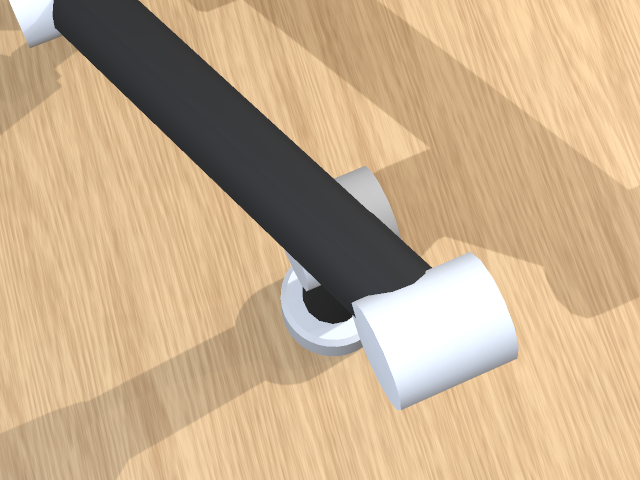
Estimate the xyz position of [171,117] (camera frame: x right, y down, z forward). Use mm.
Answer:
(-77, -64, 667)

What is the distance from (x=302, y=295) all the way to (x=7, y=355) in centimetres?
22.0

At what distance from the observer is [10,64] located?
100.6cm

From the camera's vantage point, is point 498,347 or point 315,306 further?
point 315,306

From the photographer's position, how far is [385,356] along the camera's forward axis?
1.922 feet

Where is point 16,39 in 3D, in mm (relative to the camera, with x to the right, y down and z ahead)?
(-240, -159, 1013)

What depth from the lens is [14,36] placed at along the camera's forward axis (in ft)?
3.326

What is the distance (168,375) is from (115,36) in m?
0.316

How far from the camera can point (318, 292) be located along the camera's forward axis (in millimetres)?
838

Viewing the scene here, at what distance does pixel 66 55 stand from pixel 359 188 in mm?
354

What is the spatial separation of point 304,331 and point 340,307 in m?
0.046

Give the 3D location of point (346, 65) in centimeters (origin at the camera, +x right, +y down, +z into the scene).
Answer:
(2.1, -13.7, 100.6)

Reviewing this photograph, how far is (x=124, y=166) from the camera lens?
0.977 m

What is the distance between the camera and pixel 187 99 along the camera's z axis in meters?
0.662

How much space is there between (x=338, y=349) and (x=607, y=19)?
35.1 cm

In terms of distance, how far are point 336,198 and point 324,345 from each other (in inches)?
11.11

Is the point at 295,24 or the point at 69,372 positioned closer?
the point at 69,372

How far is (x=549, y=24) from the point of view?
1018 mm

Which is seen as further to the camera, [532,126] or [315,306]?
[532,126]

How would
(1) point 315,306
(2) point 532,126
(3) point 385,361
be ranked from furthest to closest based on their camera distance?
(2) point 532,126 > (1) point 315,306 > (3) point 385,361

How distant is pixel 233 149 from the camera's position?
64.8 centimetres

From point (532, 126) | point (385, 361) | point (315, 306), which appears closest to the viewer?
point (385, 361)

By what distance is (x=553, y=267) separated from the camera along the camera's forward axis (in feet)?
3.118
